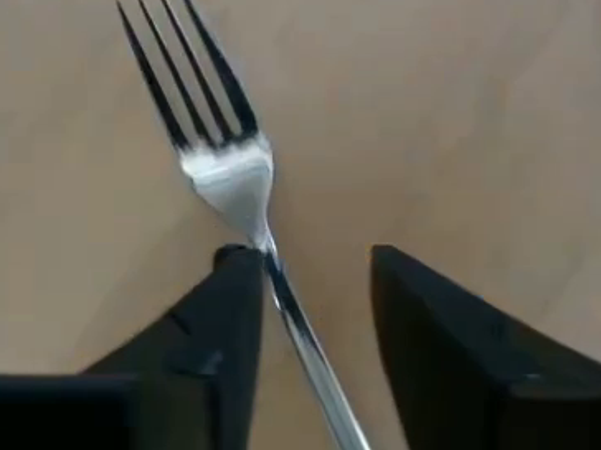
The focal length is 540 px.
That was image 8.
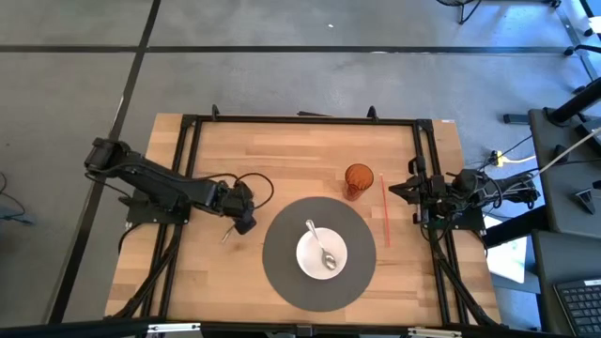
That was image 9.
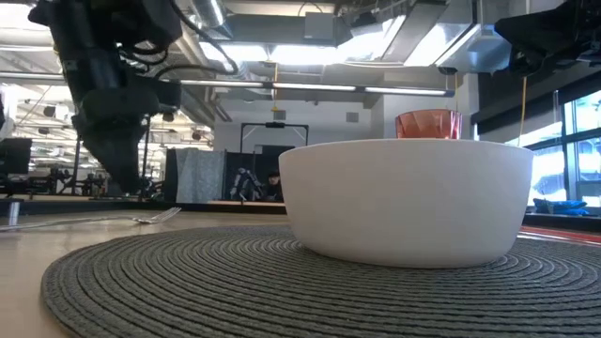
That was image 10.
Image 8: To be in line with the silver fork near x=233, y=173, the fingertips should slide 15 millimeters to the left.
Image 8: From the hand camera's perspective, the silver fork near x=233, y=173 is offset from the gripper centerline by 5 millimeters up.
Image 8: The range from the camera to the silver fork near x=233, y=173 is 148 millimeters.
